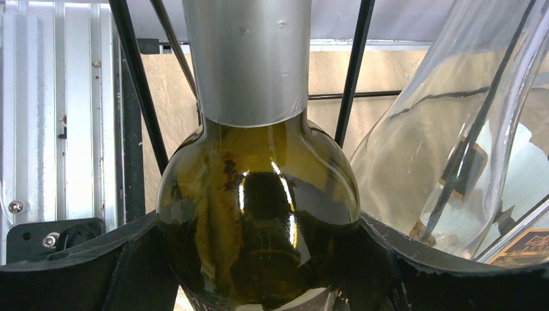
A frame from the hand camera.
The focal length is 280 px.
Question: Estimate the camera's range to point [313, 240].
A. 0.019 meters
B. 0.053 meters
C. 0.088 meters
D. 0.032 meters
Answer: C. 0.088 meters

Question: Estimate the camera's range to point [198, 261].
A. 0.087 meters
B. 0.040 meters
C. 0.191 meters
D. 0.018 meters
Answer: A. 0.087 meters

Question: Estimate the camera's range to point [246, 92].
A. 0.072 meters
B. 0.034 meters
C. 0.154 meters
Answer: A. 0.072 meters

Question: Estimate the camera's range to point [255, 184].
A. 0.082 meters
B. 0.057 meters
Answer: A. 0.082 meters

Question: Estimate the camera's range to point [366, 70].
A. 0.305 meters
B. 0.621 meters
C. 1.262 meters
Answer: A. 0.305 meters

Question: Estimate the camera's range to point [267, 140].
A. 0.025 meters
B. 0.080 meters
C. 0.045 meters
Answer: B. 0.080 meters

